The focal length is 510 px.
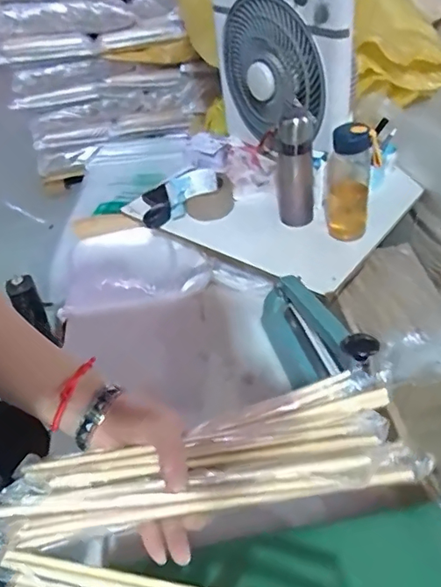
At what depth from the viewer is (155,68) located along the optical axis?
215.1cm

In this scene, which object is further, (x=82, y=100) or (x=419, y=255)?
(x=82, y=100)

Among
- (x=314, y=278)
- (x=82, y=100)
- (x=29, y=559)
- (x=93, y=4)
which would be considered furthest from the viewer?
(x=82, y=100)

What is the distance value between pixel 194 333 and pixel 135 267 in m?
0.30

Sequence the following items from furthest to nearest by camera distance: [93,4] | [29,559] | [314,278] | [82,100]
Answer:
[82,100]
[93,4]
[314,278]
[29,559]

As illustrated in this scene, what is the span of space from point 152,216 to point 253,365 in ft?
1.38

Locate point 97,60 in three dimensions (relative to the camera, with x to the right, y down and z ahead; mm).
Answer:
(-507, -961, 2081)

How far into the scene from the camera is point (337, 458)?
361 millimetres

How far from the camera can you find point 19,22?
5.979ft

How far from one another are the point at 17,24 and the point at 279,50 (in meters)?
1.29

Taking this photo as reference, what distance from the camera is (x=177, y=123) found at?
94.63 inches

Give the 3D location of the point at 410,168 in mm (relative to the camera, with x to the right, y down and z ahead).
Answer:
(432, -284, 1157)

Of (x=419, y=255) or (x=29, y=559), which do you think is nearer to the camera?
(x=29, y=559)

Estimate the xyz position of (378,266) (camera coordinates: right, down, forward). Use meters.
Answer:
(0.314, -0.053, 1.016)

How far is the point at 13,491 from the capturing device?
346mm

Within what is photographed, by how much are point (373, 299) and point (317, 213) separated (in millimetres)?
221

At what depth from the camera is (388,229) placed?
4.123ft

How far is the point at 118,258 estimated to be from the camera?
124.3 centimetres

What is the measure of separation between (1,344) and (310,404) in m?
0.24

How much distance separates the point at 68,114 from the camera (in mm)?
2217

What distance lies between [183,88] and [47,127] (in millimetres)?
643

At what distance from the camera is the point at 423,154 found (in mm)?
1117

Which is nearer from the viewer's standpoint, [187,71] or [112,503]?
[112,503]
